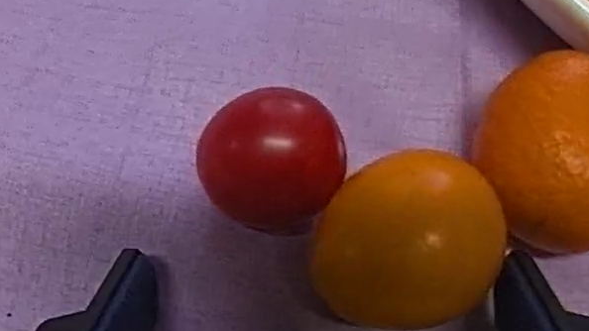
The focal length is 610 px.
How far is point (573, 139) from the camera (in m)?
0.113
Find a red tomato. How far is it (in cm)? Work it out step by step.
Position in the image: (269, 156)
Endpoints: (229, 217), (313, 98)
Span in the image = sqrt((313 - 229)^2 + (217 - 98)^2) = 146 px
Actual span ≈ 2.9 cm
Depth = focal length * actual span / span in the image = 610 * 2.9 / 146 = 12.1 cm
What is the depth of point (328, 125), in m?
0.118
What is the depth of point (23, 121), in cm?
13.0
